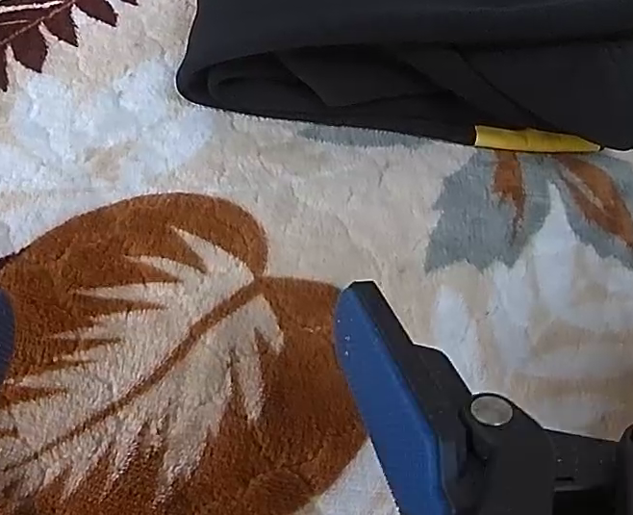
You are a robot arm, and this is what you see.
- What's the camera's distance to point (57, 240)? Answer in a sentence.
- The depth of point (57, 240) is 171 mm.
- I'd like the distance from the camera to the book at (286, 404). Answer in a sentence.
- I don't see the book anywhere in the frame.
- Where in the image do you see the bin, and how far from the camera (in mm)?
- I can't tell, because I don't see any bin.
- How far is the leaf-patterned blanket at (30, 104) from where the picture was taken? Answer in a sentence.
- The camera is separated from the leaf-patterned blanket at (30, 104) by 194 mm.
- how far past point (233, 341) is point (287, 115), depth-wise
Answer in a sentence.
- Taking point (233, 341) as the reference, point (287, 115) is farther away by 43 mm.
